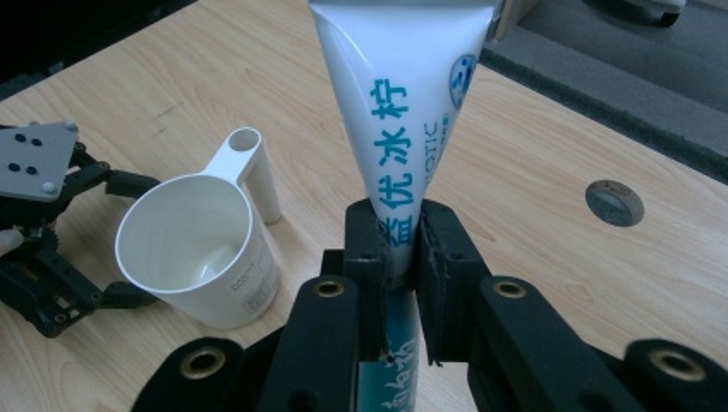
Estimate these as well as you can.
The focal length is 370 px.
Prompt: How far is the spot at pixel 703,79 from me, looking through this camera?
Response: 49.8 inches

Prompt: Distance, the spot at pixel 261,198 to the spot at pixel 201,206?
Response: 1.9 inches

Prompt: The spot at pixel 325,35 is how far from the spot at pixel 703,79?
Response: 67.4 inches

Prompt: Is the spot at pixel 201,206 or the spot at pixel 325,35 the nearer one?
Response: the spot at pixel 325,35

